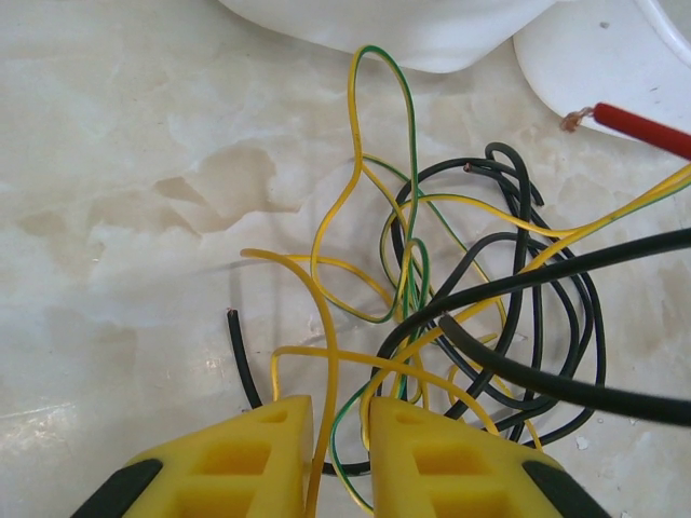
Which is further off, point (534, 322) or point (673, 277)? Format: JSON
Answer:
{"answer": "point (673, 277)"}
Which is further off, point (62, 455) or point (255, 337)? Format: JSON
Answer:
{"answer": "point (255, 337)"}
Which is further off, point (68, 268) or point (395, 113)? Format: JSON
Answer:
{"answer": "point (395, 113)"}
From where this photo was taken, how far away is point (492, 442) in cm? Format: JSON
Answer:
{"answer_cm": 7.0}
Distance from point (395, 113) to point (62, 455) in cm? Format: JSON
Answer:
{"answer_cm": 16.2}
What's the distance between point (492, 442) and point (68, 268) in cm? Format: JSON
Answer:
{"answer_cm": 11.3}
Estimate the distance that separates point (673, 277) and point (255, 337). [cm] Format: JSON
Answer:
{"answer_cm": 23.9}
